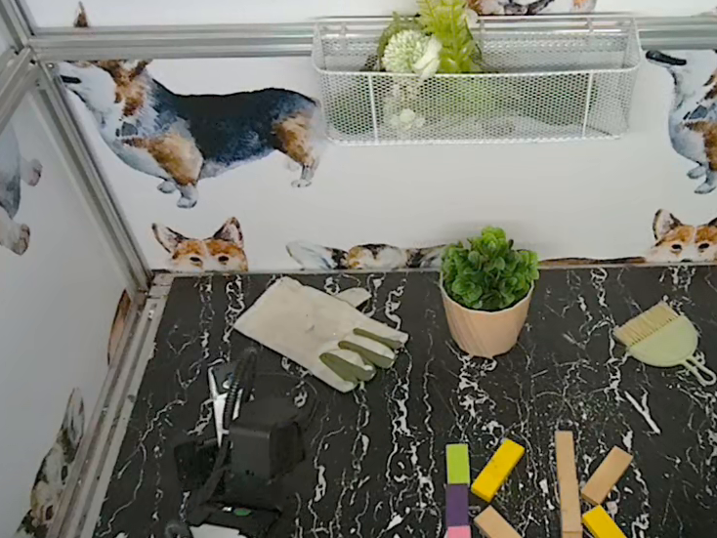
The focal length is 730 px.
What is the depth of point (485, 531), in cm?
93.3
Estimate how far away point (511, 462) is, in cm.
99.9
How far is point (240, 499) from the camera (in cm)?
69.6
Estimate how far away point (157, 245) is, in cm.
123.0
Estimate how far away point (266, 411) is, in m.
0.712
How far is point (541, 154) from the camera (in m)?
1.118
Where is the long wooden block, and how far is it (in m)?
(493, 525), 0.934 m
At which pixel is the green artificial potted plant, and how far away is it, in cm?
(489, 270), 102.8 cm
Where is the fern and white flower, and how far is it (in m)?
(436, 36), 0.834 m
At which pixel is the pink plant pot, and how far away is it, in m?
(489, 335), 1.063 m
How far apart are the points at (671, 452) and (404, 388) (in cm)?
39.3
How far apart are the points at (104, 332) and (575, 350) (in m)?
0.760
